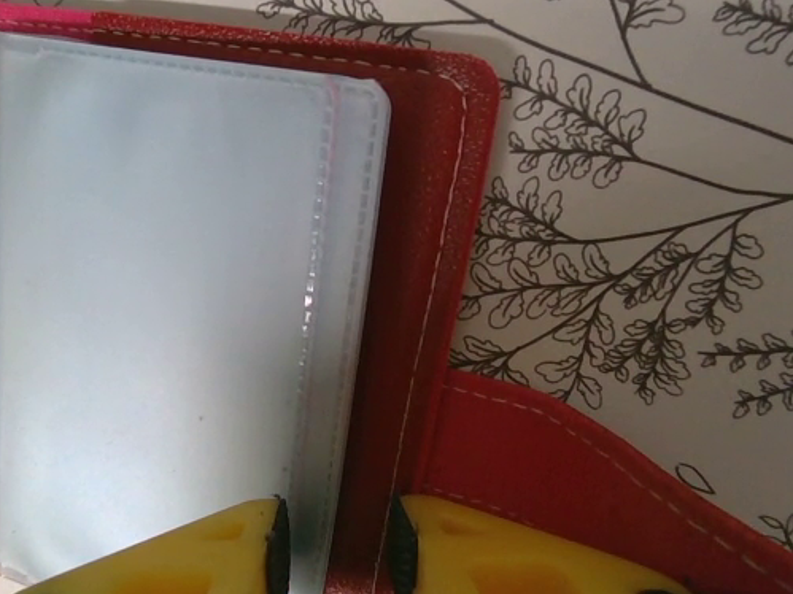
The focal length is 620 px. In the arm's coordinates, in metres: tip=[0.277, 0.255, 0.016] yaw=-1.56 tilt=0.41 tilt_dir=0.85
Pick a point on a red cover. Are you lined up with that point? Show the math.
Red cover: pixel (493, 447)
Going straight down, the gripper lands at: (341, 524)
Gap right in the picture ~ 0.022 m
Gap up in the picture ~ 0.014 m
Picture right, in the arm's axes = (cos(yaw), sin(yaw)) = (cos(-1.56), sin(-1.56)) = (0.011, -1.000)
Picture up, in the arm's axes = (-sin(yaw), cos(yaw)) = (1.000, 0.011)
Move = gap right * picture right + gap up * picture up = 0.022 * (0.011, -1.000) + 0.014 * (1.000, 0.011) = (0.014, -0.022) m
Target = tip + move = (0.277, 0.255) + (0.014, -0.022) = (0.291, 0.233) m
Length of the move = sqrt(0.014**2 + (-0.022)**2) = 0.026 m
Lined up (within 0.02 m)? 0.026 >= 0.02, so no
